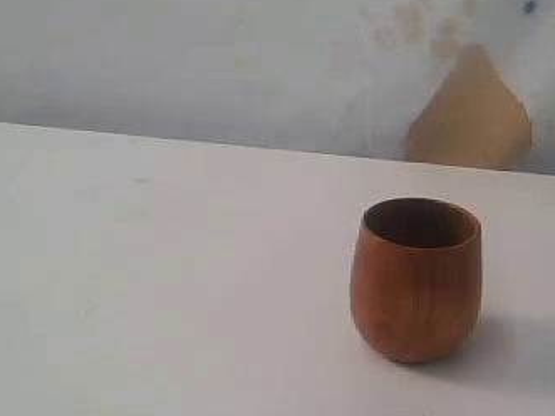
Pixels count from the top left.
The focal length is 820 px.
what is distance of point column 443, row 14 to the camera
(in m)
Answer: Around 0.696 metres
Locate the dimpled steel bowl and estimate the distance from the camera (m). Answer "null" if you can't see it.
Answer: null
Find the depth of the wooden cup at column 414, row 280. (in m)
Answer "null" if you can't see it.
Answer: Around 0.416 metres
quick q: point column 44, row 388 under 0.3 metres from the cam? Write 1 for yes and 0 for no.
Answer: 0
